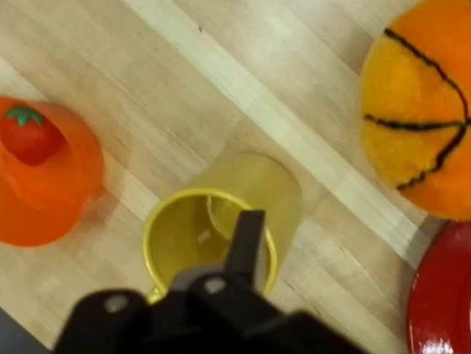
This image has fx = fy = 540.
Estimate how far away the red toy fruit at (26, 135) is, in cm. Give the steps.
True span ≈ 4.0 cm
Endpoints: (10, 154), (45, 116)
Span in pixels = √((45 − 10)² + (154 − 116)²) = 52 px
Distance = focal length × true span / span in pixels = 540 × 4.0 / 52 = 41.5 cm
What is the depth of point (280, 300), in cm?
43.9
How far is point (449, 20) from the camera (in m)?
0.29
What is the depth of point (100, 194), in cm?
44.2
